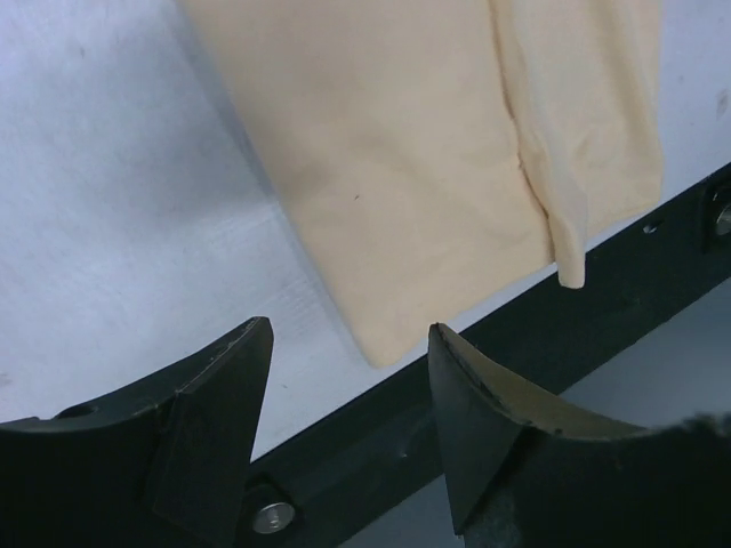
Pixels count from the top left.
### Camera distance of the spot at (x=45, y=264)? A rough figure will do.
About 20 centimetres

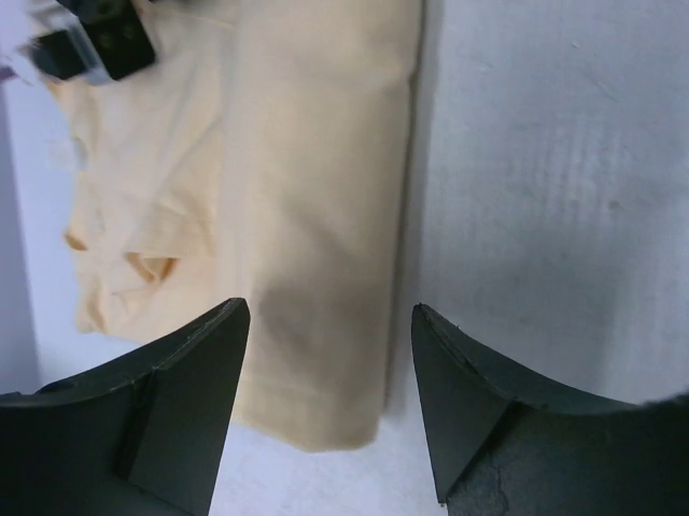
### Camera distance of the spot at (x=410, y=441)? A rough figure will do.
About 18 centimetres

